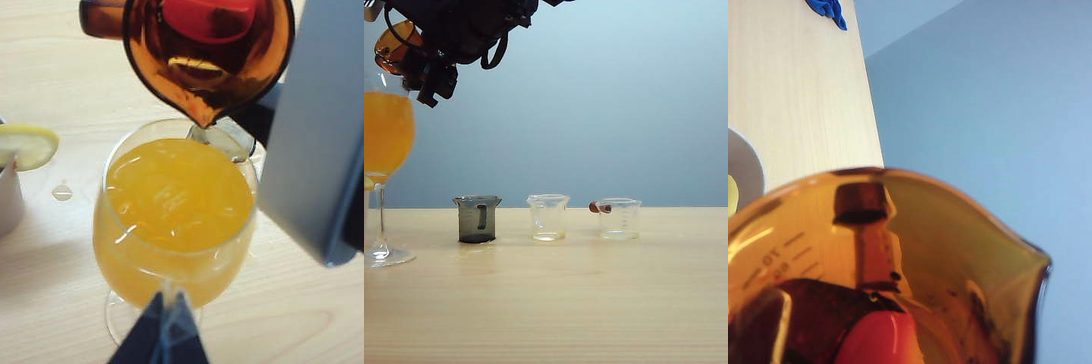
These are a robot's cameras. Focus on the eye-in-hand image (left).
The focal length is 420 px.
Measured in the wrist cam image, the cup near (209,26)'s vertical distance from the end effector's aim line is 4 centimeters up.
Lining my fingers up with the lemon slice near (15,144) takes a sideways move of 12 centimeters to the left.
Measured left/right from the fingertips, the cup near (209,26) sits 1 centimeter to the right.
